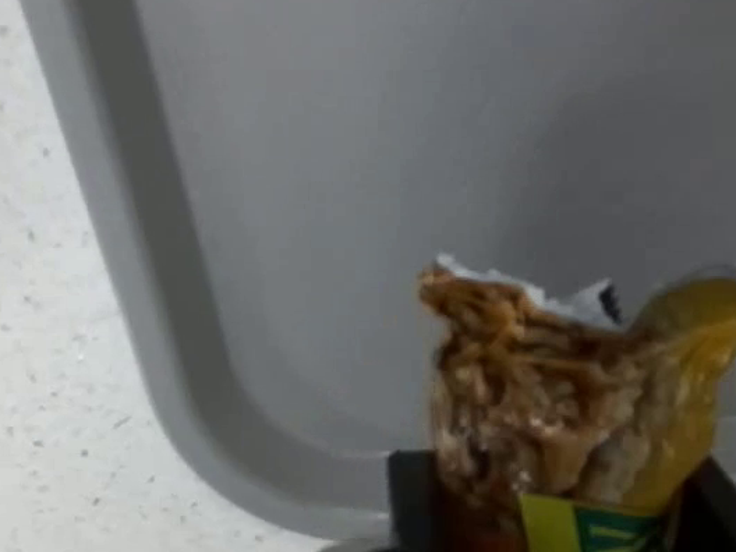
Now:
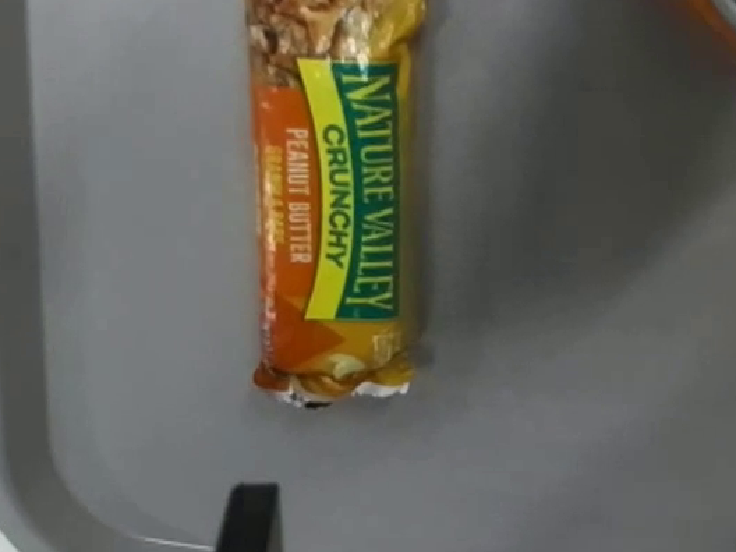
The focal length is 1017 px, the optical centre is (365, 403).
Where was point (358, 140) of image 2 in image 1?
moved
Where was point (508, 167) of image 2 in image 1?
out of view
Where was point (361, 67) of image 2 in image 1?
moved
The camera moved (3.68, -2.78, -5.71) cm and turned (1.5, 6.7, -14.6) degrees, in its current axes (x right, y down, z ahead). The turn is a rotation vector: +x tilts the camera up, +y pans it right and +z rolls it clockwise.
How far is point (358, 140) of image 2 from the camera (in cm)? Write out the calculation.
Same point in image 1: it moved, so can't triangulate
Estimated depth ≈ 24.5 cm
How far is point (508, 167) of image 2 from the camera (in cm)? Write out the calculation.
Same point in image 1: out of view, so can't triangulate
Estimated depth ≈ 27.0 cm
